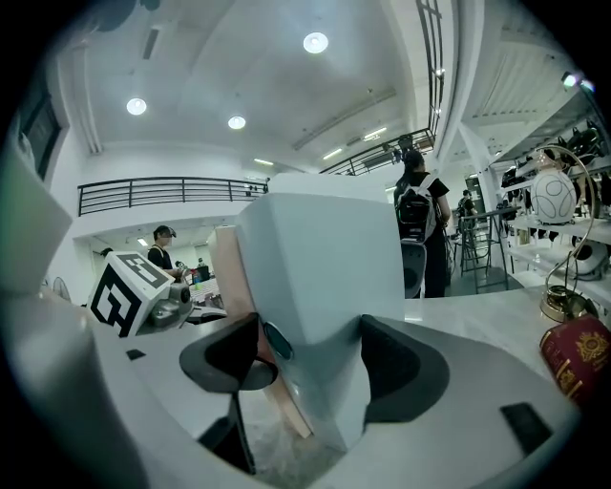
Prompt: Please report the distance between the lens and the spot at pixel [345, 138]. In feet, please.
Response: 20.2 ft

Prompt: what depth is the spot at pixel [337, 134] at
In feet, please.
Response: 19.2 ft

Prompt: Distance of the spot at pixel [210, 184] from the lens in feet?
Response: 12.4 ft

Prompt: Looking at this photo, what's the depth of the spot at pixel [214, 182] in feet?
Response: 12.8 ft

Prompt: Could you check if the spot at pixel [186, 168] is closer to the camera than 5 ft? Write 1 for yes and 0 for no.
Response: 0

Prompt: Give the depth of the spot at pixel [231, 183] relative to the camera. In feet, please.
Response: 14.4 ft

